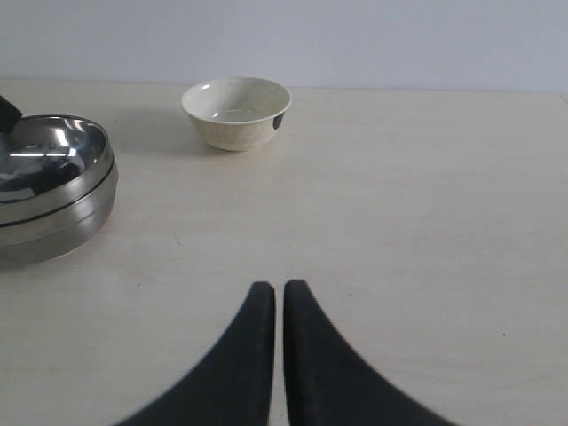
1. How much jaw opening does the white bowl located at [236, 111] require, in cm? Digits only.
11
